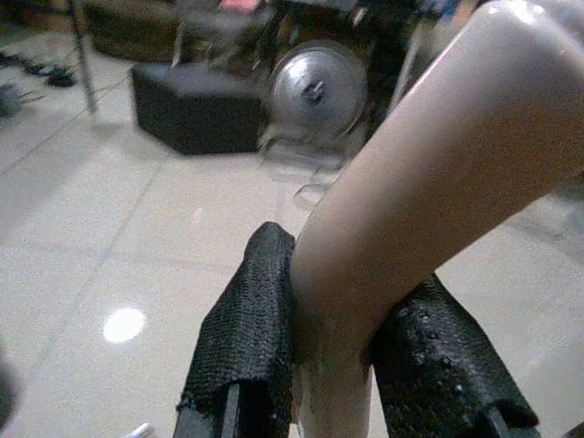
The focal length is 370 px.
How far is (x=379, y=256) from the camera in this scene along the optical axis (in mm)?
62

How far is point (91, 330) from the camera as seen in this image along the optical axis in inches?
35.91

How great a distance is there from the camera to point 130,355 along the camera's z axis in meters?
0.881

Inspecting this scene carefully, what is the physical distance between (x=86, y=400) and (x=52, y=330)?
0.688 feet

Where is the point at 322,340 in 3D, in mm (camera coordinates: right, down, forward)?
(6, 24, 70)

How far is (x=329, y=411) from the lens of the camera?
0.085 m

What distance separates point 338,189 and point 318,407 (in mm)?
52

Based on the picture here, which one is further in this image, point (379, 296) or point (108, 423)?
point (108, 423)

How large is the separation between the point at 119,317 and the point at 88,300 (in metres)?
0.106

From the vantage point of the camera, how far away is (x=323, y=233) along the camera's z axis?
0.217 feet

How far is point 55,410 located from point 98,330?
185mm

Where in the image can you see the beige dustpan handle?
(429, 182)

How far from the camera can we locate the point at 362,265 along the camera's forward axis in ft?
0.204

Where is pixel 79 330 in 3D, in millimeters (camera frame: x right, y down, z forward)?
(-523, 281, 908)

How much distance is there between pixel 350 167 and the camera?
6.5 centimetres

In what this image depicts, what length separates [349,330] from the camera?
0.224 ft
